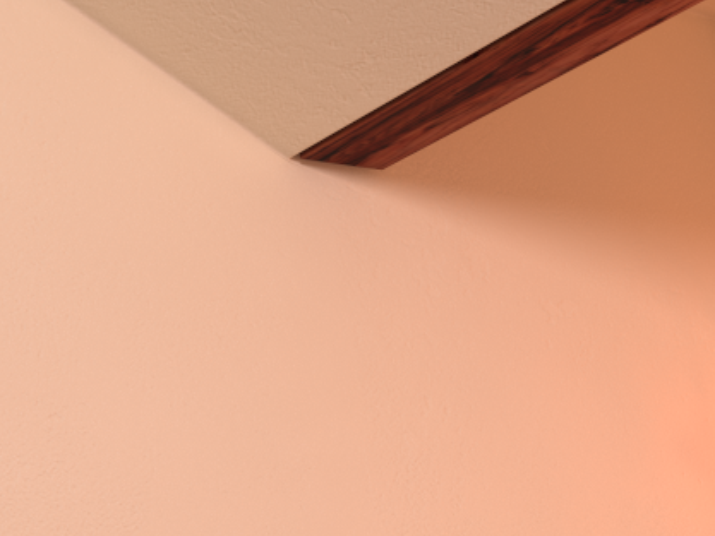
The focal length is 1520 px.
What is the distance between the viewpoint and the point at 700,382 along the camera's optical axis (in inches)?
85.4

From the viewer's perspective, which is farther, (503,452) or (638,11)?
(503,452)

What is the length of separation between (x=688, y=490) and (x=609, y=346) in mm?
233

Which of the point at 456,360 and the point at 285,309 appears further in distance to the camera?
the point at 456,360

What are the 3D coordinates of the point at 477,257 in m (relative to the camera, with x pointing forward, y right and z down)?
(1.97, 0.15, -0.01)

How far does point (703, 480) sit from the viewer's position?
6.89ft

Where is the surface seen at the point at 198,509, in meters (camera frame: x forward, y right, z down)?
(1.58, -0.16, 0.25)

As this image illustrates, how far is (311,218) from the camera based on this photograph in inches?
71.4

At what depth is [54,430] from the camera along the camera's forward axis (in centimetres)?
151

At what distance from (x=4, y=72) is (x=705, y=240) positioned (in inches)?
43.9

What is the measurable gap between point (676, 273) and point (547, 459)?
0.45m

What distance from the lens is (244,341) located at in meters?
1.69

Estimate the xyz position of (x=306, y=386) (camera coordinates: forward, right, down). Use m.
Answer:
(1.72, -0.06, 0.13)

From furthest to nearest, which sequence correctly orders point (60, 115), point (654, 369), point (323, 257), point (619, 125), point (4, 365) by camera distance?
point (619, 125) > point (654, 369) > point (323, 257) > point (60, 115) > point (4, 365)

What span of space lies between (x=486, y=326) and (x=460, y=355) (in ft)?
0.22

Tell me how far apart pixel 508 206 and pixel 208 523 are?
678 millimetres

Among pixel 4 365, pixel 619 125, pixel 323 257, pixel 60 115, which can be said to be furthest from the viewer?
pixel 619 125

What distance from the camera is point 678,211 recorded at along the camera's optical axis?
2278 millimetres

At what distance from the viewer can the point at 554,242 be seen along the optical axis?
2074 millimetres

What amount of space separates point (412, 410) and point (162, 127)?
43cm

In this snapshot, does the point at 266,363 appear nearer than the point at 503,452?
Yes

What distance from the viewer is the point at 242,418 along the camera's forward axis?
1.65m

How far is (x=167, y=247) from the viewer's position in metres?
1.67
